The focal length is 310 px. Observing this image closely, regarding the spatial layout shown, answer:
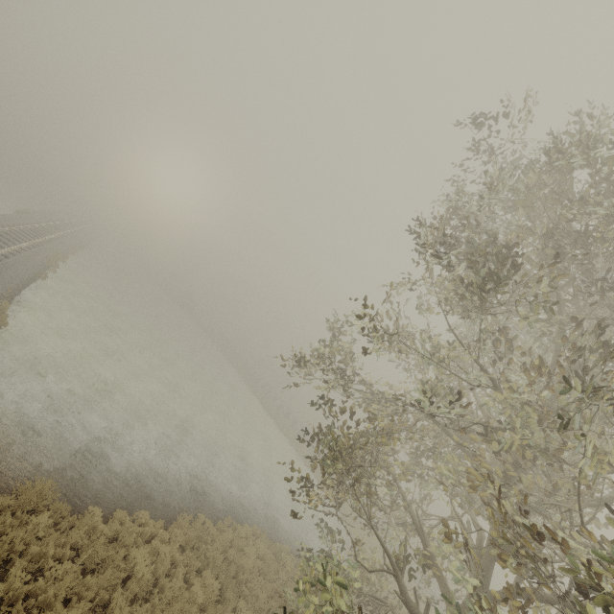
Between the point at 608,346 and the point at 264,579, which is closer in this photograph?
the point at 608,346

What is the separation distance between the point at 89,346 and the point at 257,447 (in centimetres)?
1474

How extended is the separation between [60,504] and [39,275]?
63.9 feet

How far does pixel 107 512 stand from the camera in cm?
972

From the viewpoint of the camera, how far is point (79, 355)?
17891 mm

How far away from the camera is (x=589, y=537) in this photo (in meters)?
3.12

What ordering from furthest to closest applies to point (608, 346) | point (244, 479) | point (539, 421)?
point (244, 479) → point (539, 421) → point (608, 346)

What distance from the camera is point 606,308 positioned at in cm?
640

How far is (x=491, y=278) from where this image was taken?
573 cm

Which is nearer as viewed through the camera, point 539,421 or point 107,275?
point 539,421

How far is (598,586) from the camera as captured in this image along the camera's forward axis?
314 cm

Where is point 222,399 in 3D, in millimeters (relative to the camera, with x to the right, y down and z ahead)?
(-8422, 9184, 30453)

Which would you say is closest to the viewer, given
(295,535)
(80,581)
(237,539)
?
(80,581)

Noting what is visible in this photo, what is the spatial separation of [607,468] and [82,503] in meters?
12.7

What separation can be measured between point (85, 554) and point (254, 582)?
607 cm

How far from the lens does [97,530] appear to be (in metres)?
8.66
